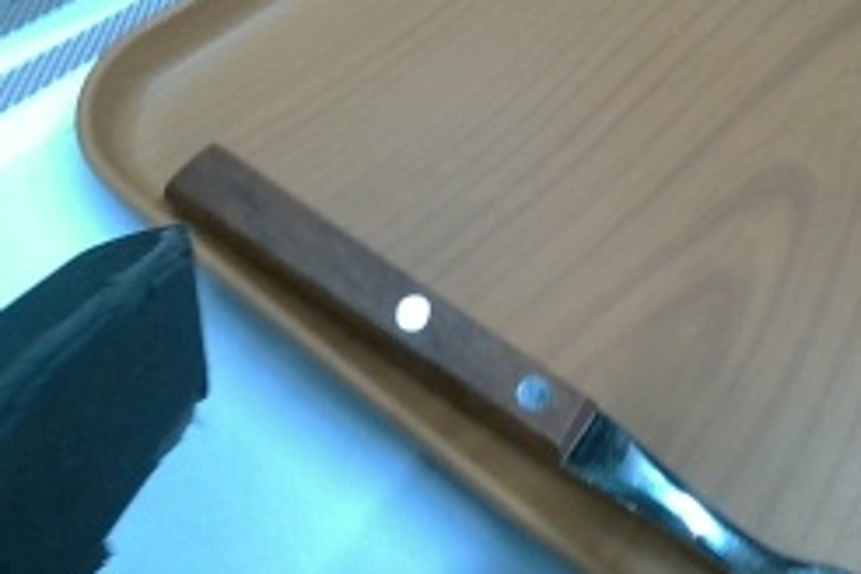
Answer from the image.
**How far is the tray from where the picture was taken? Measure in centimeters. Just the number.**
22.2

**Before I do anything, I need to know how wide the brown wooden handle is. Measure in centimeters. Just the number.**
1.4

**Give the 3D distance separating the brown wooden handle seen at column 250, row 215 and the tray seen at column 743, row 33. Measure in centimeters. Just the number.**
14.9

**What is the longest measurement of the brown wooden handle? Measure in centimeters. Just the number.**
9.7

